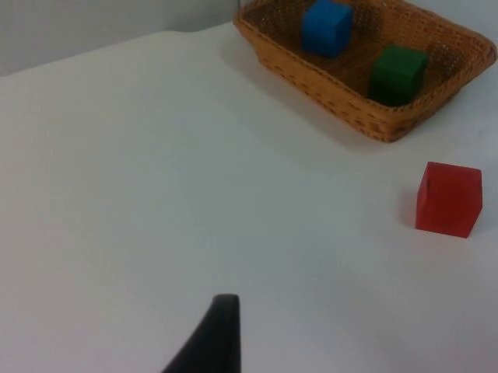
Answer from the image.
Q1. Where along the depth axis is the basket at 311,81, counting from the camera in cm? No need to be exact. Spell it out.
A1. fifty-seven centimetres

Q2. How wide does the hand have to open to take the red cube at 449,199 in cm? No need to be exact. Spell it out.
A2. six centimetres

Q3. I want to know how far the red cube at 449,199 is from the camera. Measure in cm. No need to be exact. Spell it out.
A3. forty-four centimetres

